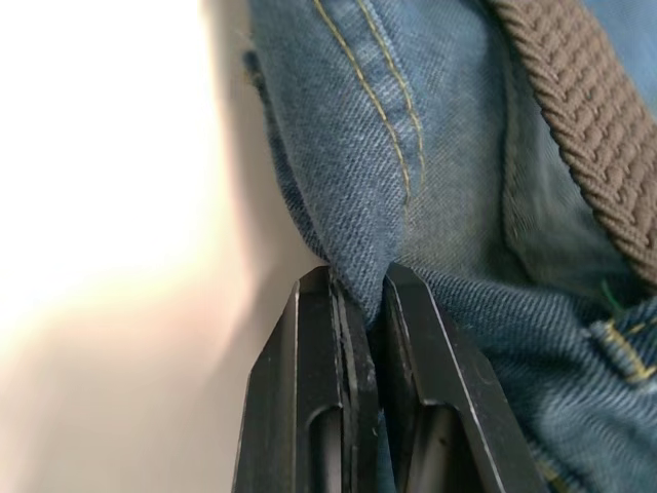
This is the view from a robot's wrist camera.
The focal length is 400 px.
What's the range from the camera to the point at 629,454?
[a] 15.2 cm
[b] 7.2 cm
b
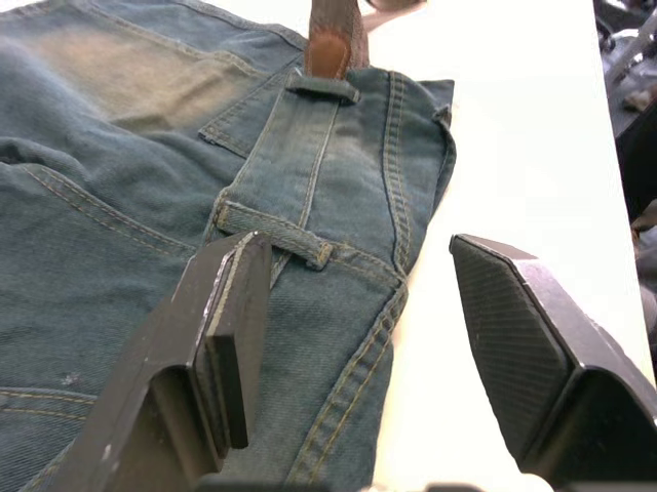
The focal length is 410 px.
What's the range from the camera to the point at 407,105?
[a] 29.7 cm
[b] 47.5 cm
a
